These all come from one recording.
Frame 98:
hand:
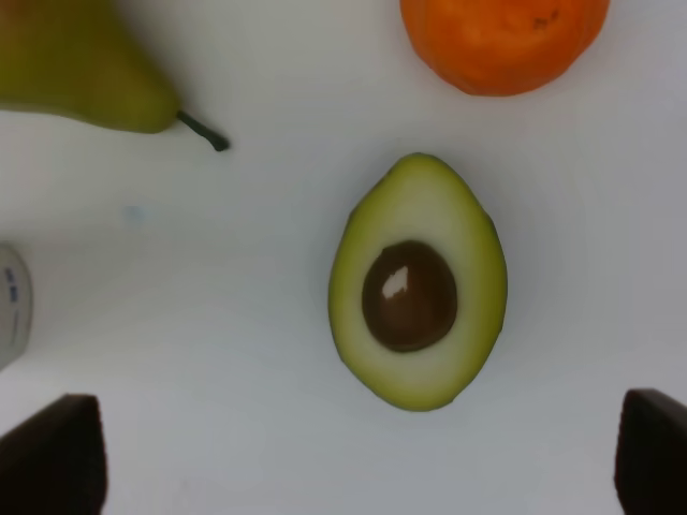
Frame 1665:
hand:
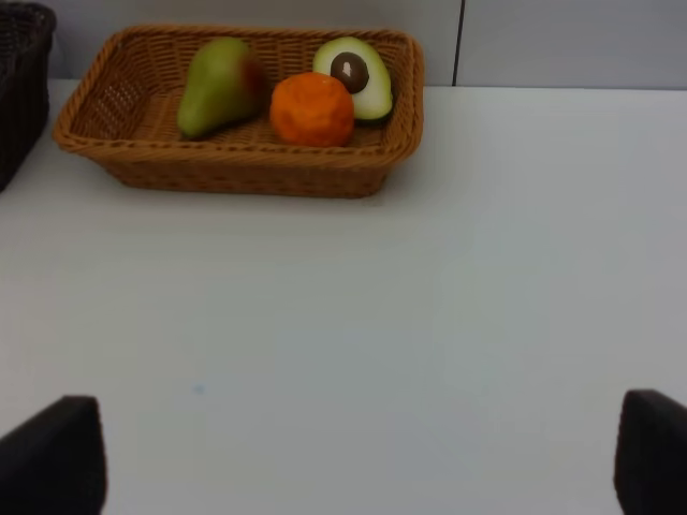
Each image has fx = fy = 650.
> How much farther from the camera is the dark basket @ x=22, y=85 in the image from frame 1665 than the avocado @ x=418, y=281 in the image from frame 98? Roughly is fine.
327 mm.
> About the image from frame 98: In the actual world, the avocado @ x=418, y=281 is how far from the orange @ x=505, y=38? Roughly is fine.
Roughly 88 mm.
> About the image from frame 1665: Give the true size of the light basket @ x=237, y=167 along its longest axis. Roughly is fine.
Roughly 298 mm.
